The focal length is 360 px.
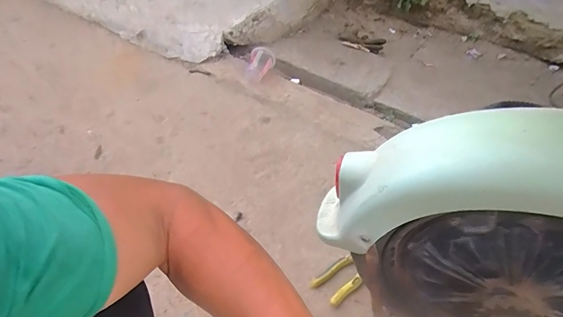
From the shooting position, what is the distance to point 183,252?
0.317 m

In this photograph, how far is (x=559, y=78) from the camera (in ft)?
4.404

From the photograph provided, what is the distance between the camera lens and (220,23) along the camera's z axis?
134.9 centimetres

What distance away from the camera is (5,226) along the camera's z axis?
205 millimetres

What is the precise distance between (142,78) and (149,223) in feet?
3.629

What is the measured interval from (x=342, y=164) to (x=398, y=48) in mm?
1227

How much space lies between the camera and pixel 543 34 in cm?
131.8

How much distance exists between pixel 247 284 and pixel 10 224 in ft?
0.590

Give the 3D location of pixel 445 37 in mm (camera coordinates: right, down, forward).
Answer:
(682, -506, 1521)

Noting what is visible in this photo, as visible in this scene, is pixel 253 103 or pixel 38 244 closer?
pixel 38 244

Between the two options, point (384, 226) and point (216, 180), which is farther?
point (216, 180)

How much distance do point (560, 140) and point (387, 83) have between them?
1047 mm

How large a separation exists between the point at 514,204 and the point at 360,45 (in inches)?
48.49

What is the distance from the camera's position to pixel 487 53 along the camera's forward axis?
4.684ft

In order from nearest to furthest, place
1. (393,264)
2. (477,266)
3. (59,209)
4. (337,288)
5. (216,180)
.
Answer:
(59,209) < (477,266) < (393,264) < (337,288) < (216,180)

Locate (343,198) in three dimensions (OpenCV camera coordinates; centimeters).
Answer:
(7.2, 4.6, 42.5)

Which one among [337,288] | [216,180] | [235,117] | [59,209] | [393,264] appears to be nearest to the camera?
[59,209]

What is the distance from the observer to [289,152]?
100.1 cm

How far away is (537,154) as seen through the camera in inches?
11.09

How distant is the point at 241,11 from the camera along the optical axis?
53.76 inches

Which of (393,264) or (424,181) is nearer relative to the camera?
(424,181)

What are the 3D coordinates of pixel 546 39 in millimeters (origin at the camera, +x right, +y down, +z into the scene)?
(956, -432, 1318)

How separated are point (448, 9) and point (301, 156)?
100.6 cm
